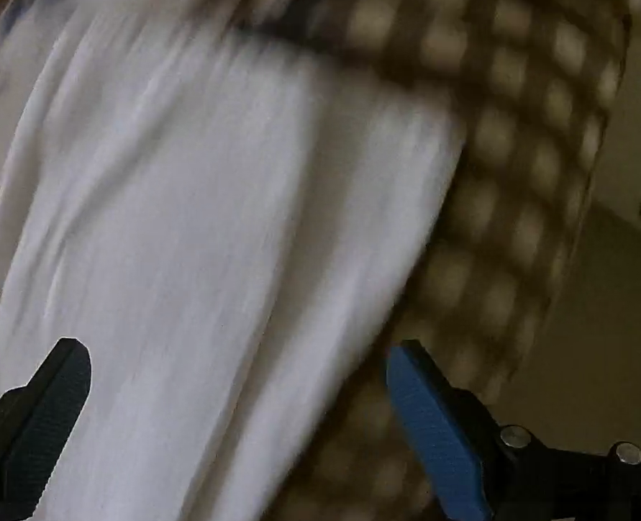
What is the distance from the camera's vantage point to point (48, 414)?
7.7 centimetres

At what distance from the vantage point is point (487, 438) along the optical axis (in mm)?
80

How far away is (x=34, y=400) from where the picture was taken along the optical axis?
7.4cm

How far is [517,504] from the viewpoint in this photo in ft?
0.202

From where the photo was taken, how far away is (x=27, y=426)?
67 millimetres

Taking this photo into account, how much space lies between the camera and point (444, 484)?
82 mm

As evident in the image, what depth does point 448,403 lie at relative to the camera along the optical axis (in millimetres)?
90
